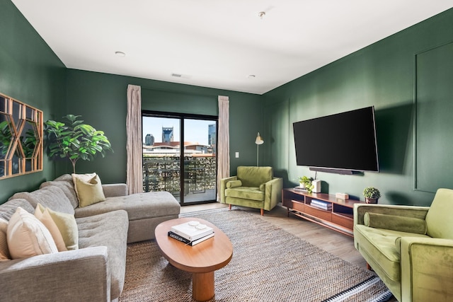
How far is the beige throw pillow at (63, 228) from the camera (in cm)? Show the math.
Edge pixels: (39, 203), (71, 250)
True span ≈ 40.5 cm
Apparent span = sqrt((71 - 39)^2 + (250 - 203)^2) = 57 px
Focal length ≈ 210 px
Distance = focal length * true span / apparent span = 210 * 40.5 / 57 = 149.2 cm
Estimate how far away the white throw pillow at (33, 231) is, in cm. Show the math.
Edge pixels: (6, 241), (54, 241)
True span ≈ 26.8 cm
Apparent span = 54 - 6 = 48 px
Distance = focal length * true span / apparent span = 210 * 26.8 / 48 = 117.2 cm
